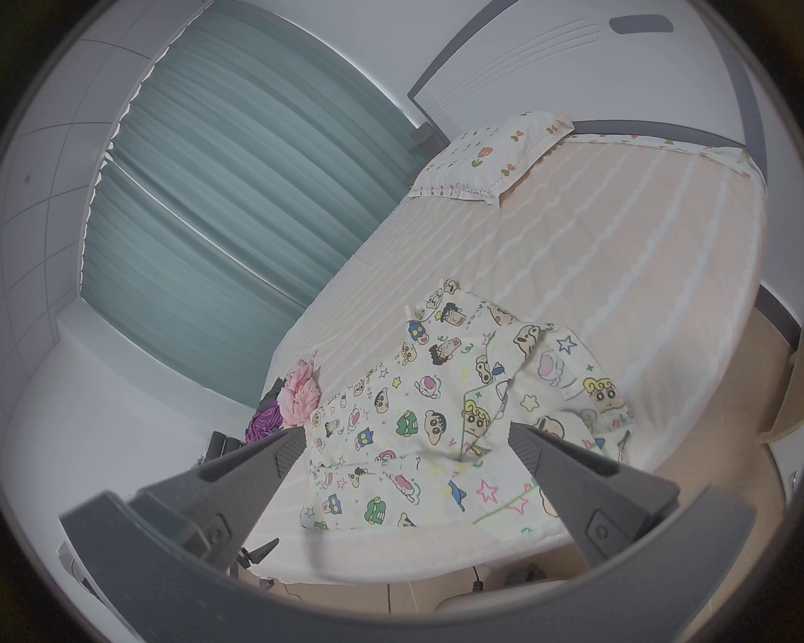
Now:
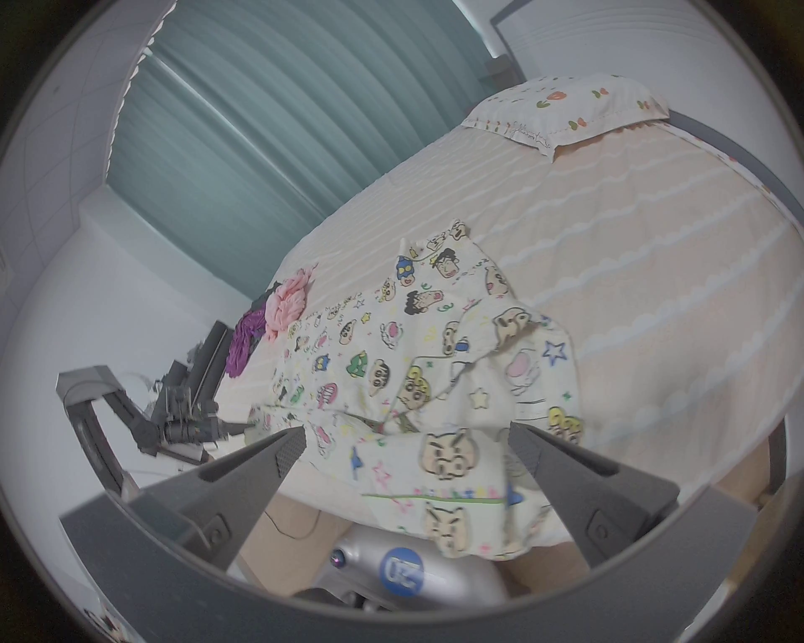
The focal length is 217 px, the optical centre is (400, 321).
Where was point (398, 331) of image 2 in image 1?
[435, 382]
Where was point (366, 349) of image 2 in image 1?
[409, 408]
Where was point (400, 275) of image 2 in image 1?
[415, 337]
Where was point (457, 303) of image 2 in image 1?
[475, 341]
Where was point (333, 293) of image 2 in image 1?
[348, 372]
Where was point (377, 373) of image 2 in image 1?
[432, 422]
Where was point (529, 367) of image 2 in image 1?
[554, 363]
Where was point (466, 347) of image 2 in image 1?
[502, 369]
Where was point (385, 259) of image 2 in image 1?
[390, 329]
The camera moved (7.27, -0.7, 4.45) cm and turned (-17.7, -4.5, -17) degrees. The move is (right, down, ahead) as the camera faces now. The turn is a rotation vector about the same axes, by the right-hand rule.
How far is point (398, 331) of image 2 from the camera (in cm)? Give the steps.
In image 1: (435, 382)
Lens distortion: small
Without the rotation = (435, 382) rotated by (17.7, 4.5, 17) degrees = (442, 324)
Parallax in x = 442 - 398 = 44 px
Pixels from centre = 442 - 400 = 42 px
Depth = (focal length * move right - pixels from centre * move ahead) / parallax = (217 * 7.27 - 42 * 4.45) / 44 = (1577.59 - 186.9) / 44 = 1390.69 / 44 = 31.6 cm
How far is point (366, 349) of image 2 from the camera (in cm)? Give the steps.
In image 1: (409, 408)
Lens distortion: small
Without the rotation = (409, 408) rotated by (17.7, 4.5, 17) degrees = (410, 339)
Parallax in x = 410 - 366 = 44 px
Pixels from centre = 410 - 400 = 10 px
Depth = (focal length * move right - pixels from centre * move ahead) / parallax = (217 * 7.27 - 10 * 4.45) / 44 = (1577.59 - 44.5) / 44 = 1533.09 / 44 = 34.8 cm
